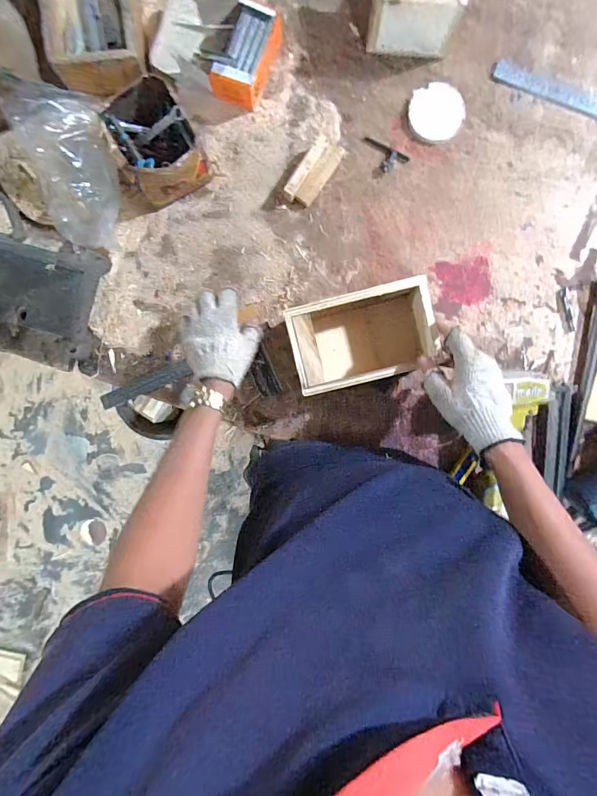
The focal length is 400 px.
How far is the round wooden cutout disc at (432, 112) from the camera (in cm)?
58.4
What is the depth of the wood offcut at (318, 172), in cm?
59.8
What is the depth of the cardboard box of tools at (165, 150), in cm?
58.2
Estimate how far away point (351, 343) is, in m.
0.53
